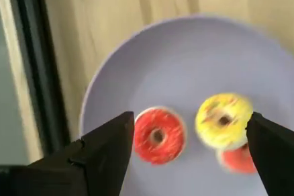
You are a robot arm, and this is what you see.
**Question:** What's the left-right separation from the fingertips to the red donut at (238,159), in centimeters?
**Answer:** right by 4.2cm

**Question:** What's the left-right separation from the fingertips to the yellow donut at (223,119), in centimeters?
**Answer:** right by 2.9cm

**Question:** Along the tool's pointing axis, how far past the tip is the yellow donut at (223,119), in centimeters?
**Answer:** 5.7cm

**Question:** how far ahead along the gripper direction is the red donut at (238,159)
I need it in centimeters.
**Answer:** 5.0cm

